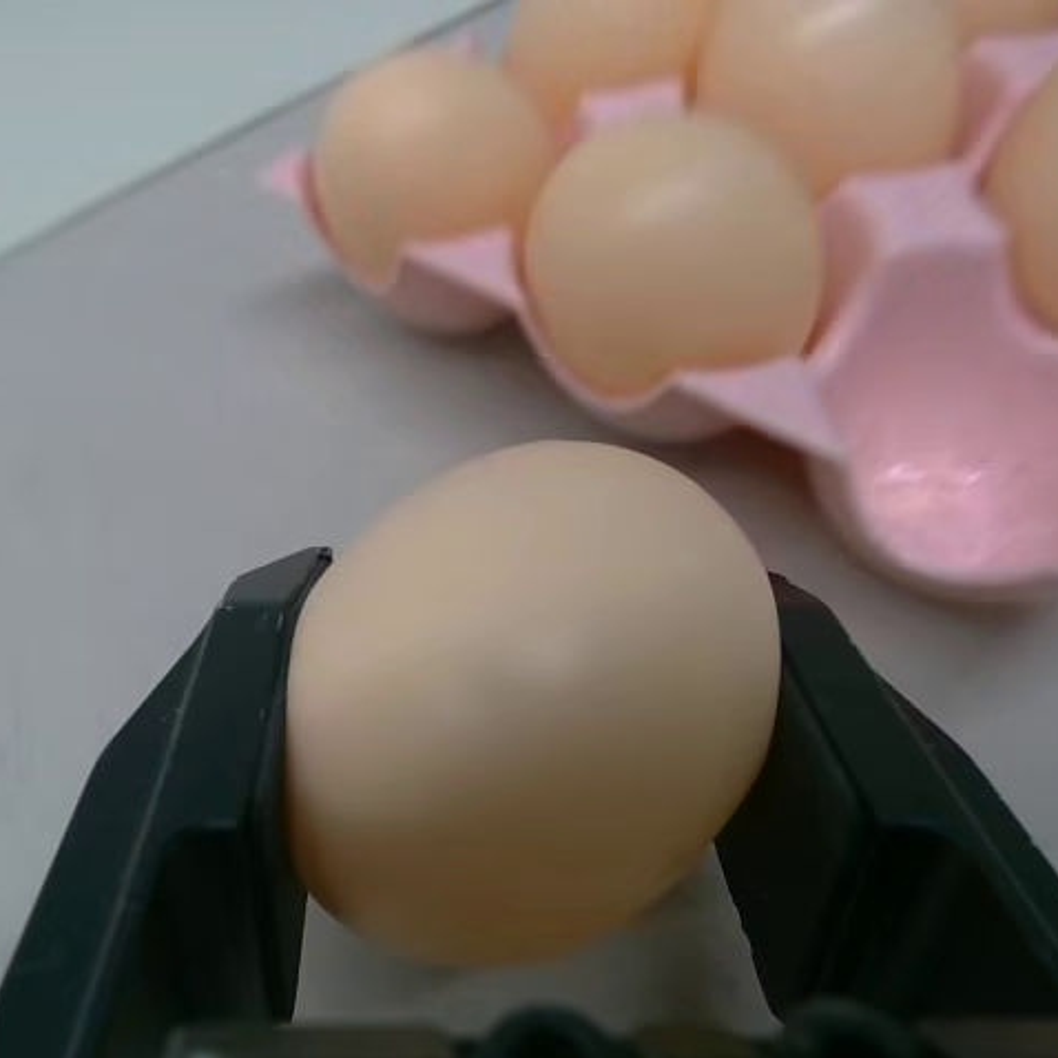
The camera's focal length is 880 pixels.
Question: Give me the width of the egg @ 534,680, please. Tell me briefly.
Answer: Just about 3.9 cm.

